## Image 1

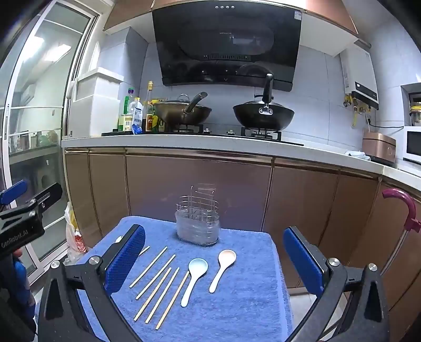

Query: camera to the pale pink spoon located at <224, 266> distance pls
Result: 0.399 m
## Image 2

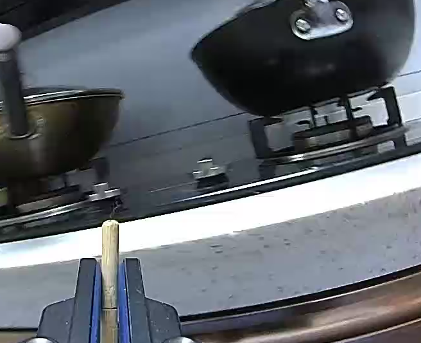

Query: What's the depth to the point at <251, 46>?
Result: 0.401 m
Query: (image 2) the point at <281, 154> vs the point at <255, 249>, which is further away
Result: the point at <281, 154>
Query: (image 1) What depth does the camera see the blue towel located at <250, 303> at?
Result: 0.284 m
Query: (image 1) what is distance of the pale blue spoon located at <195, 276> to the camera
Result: 0.355 m
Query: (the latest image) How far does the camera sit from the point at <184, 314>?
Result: 0.205 m
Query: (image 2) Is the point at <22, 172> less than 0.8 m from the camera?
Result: yes
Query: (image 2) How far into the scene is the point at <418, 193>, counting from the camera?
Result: 0.188 m
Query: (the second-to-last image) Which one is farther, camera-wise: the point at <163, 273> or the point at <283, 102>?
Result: the point at <283, 102>
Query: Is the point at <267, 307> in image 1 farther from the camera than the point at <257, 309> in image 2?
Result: yes
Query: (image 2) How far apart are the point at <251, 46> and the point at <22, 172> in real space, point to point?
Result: 0.349 m
